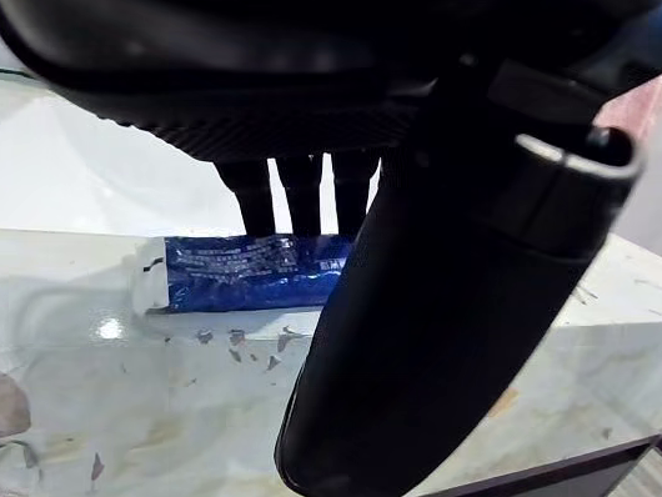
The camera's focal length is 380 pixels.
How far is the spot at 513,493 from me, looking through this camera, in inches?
11.4in, roughly.
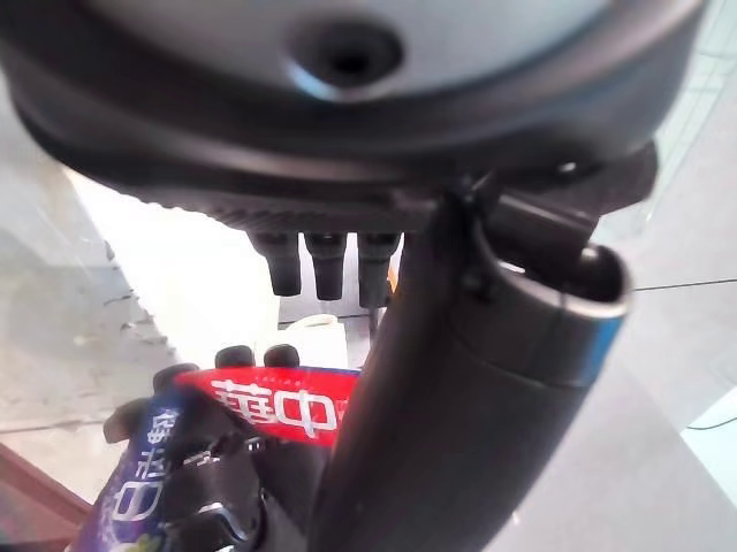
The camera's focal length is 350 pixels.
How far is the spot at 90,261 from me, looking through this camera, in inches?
6.0in, roughly.
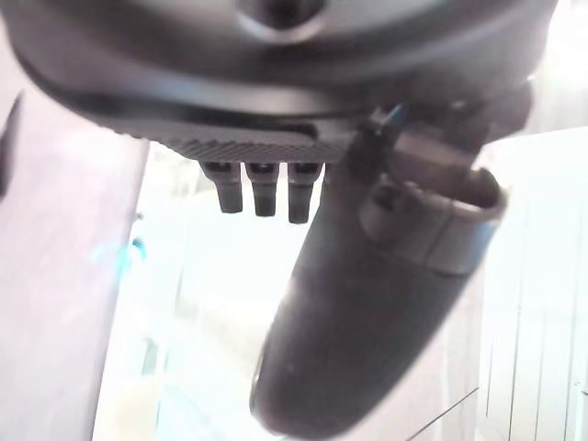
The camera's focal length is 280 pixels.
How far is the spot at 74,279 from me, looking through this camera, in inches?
12.6in, roughly.
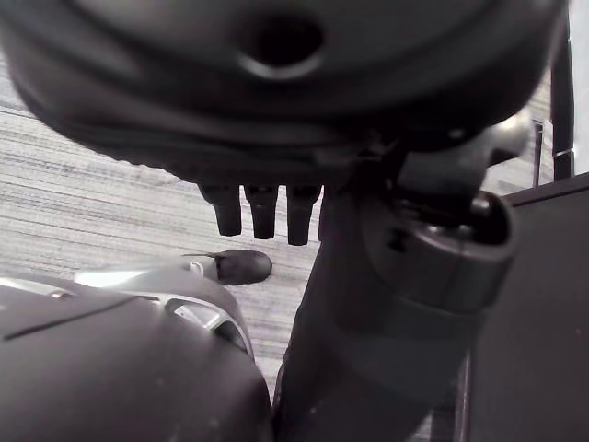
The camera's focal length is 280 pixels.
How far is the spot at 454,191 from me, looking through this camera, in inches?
2.2in, roughly.
